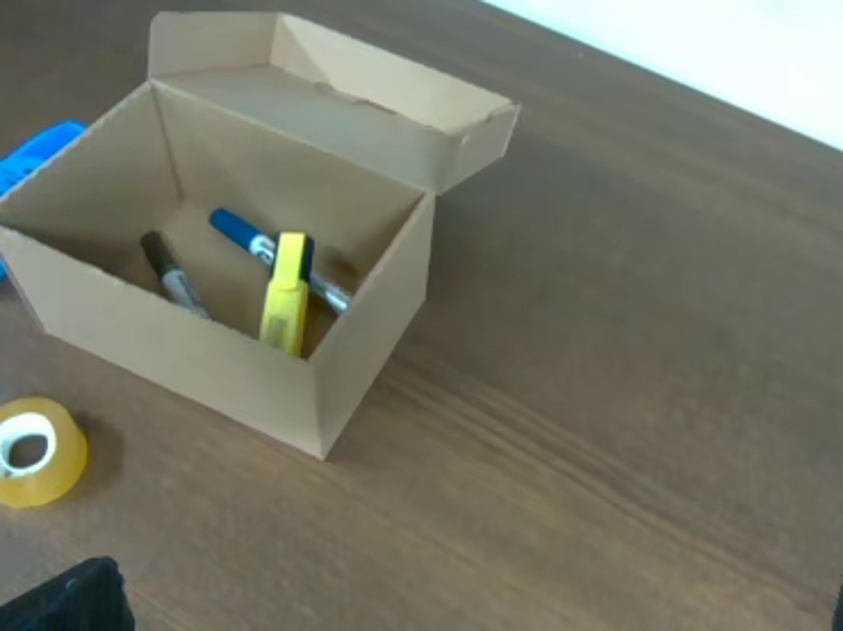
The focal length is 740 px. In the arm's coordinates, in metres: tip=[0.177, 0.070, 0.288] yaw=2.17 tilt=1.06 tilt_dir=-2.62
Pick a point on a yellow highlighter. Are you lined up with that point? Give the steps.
Yellow highlighter: at (285, 301)
Where the gripper would land if it went straight down: below the image
Error right in the image ~ -0.091 m
Error up in the image ~ 0.246 m
Image right, in the arm's axes = (cos(yaw), sin(yaw)) = (cos(2.17), sin(2.17)) = (-0.564, 0.826)
Image up, in the arm's axes = (-sin(yaw), cos(yaw)) = (-0.826, -0.564)
Move = error right * image right + error up * image up = -0.091 * (-0.564, 0.826) + 0.246 * (-0.826, -0.564) = (-0.152, -0.214) m
New position = tip + move = (0.177, 0.070) + (-0.152, -0.214) = (0.025, -0.144) m
Distance to move = sqrt((-0.152)**2 + (-0.214)**2) = 0.262 m
Lined up (within 0.02 m)? 0.262 >= 0.02, so no
